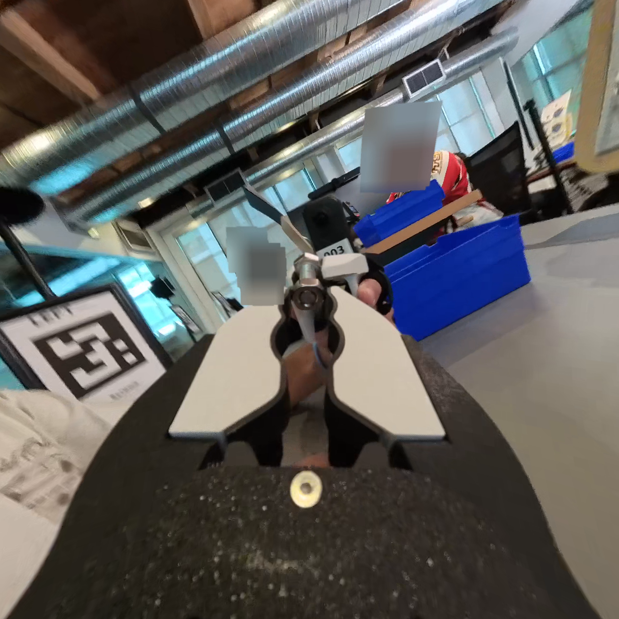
I want the one farther from the camera, the hex nut at x=306, y=296 or pixel x=295, y=91.
=> pixel x=295, y=91
Say how much deeper pixel x=394, y=66 sits than pixel x=334, y=33.
=> 143 cm
What's the depth to the threaded shank at x=306, y=271?
=> 15 cm
